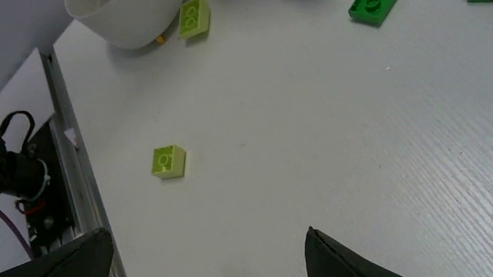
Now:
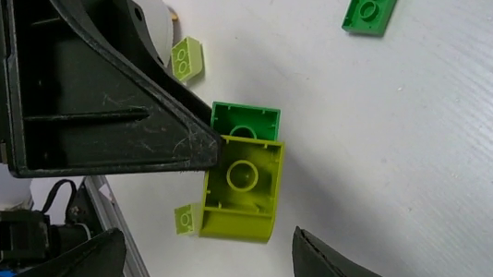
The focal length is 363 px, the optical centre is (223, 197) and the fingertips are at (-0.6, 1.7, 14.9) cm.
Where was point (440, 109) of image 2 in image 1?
[417, 89]
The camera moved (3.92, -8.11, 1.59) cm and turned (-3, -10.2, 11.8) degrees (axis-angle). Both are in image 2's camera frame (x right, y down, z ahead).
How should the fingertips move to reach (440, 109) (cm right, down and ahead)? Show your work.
Match in image 1: (417, 89)
Lens distortion: small
Corrected for the turn = (417, 89) rotated by (3, 10.2, -11.8) degrees = (481, 4)
Shift in y = 4 - 109 = -105 px
Pixels from centre = 4 - 197 = -193 px
Depth = (focal length * move down - pixels from centre * move ahead) / shift = (363 * (-8.11) - (-193) * 1.59) / (-105) = (-2943.93 - (-306.87)) / (-105) = -2637.06 / (-105) = 25.1 cm
Right of the camera ~ 15.3 cm
Down from the camera ~ -6.1 cm
Offset = (right, down, depth) - fingertips = (15.3, -6.1, 25.1) - (-0.6, 1.7, 14.9) = (15.9, -7.8, 10.2) cm
Between the fingers? no
